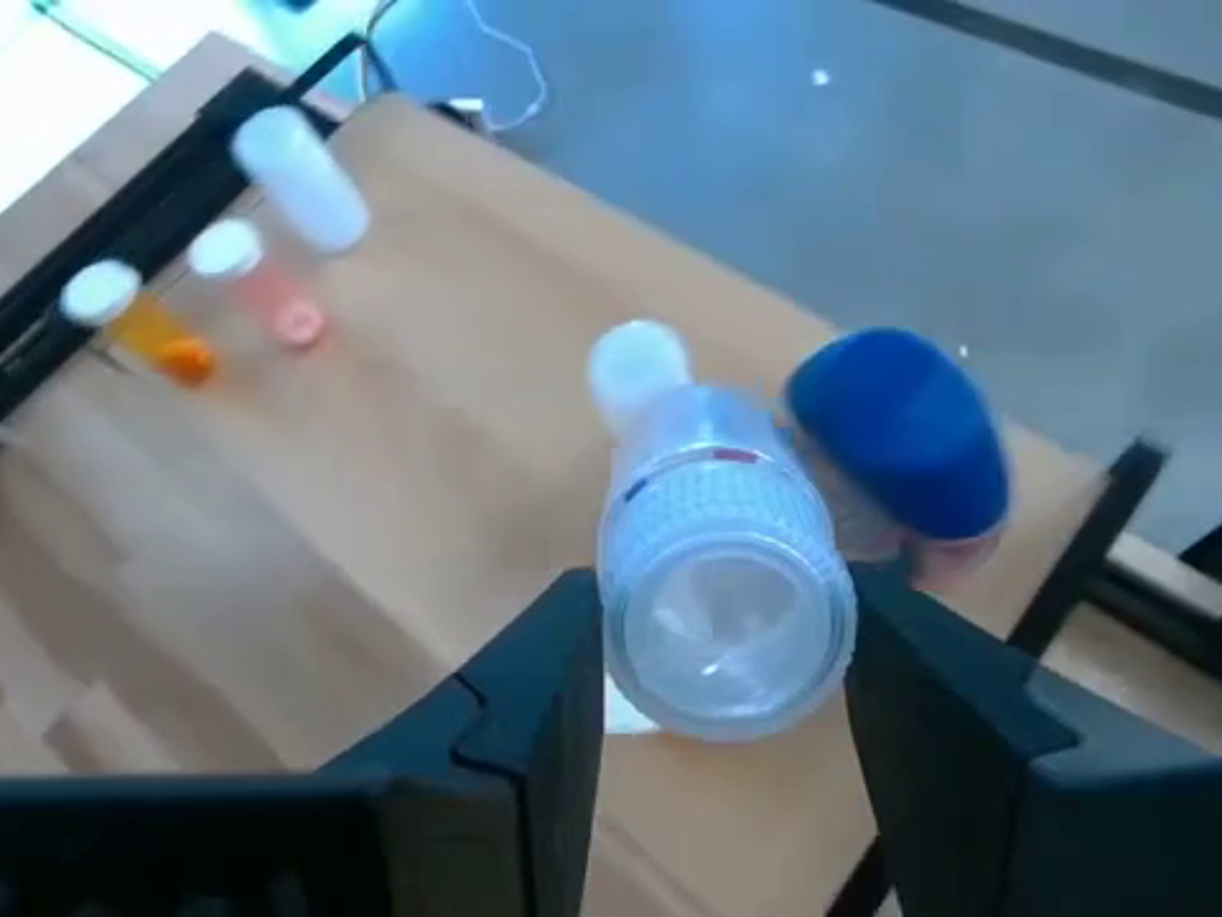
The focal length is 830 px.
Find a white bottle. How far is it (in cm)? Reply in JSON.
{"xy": [288, 164], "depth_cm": 35.1}
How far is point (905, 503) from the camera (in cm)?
21.4
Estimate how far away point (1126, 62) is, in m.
1.615
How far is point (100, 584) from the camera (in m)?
0.510
